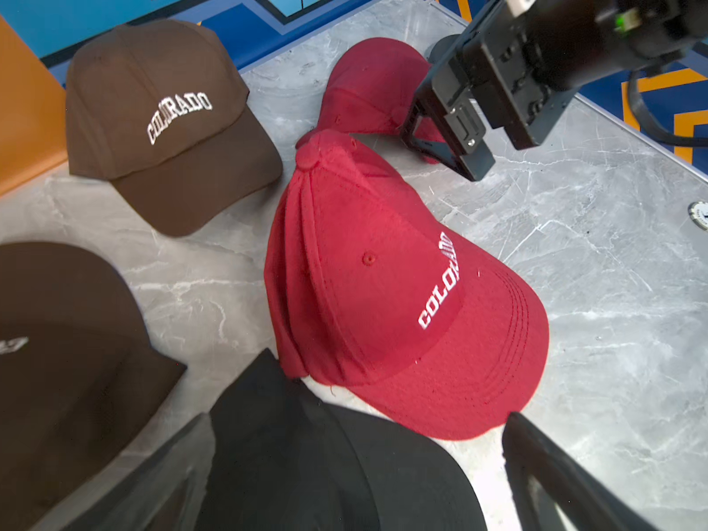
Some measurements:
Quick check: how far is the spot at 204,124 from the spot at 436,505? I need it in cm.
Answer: 37.8
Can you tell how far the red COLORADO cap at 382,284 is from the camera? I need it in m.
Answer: 0.188
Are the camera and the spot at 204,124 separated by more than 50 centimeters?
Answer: No.
